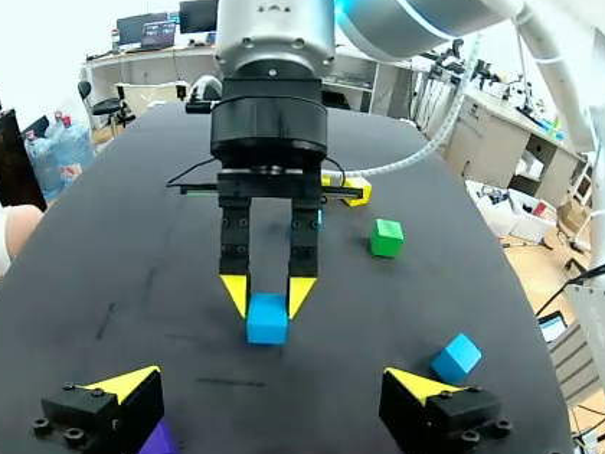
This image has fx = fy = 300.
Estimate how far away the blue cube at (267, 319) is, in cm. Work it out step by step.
Physical size ≈ 3.9 cm
Edges: (267, 294), (267, 343)
Size in pixels = 343 − 294 = 49 px
Distance = focal length × physical size ÷ size in pixels = 300 × 3.9 ÷ 49 = 23.9 cm
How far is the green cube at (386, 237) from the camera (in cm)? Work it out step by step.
Physical size ≈ 4.1 cm
Edges: (386, 221), (386, 257)
Size in pixels = 257 − 221 = 36 px
Distance = focal length × physical size ÷ size in pixels = 300 × 4.1 ÷ 36 = 34.2 cm
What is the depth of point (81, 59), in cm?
182.6
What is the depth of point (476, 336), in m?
0.260
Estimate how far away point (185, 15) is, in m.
2.038
